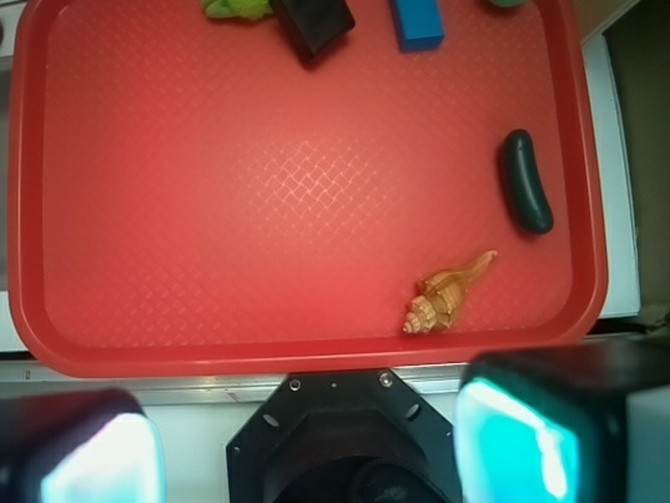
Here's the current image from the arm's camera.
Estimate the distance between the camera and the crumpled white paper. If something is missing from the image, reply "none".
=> none
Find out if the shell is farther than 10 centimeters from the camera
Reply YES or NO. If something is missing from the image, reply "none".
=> YES
